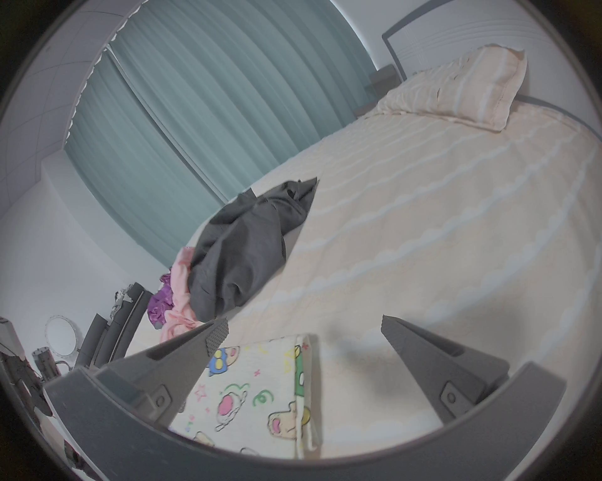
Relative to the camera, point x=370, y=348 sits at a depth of 0.115 meters.
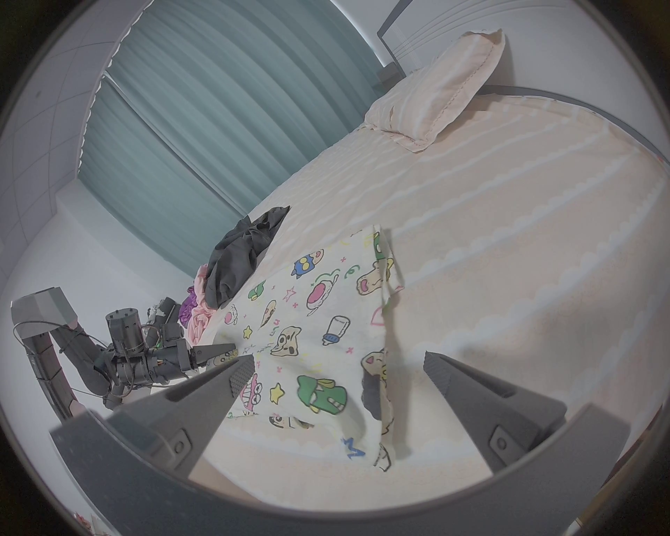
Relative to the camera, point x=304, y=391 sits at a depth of 0.133 meters.
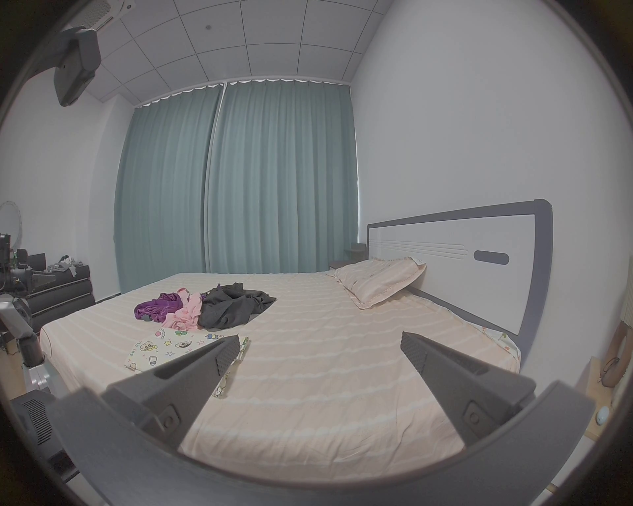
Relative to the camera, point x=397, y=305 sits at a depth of 0.777 meters.
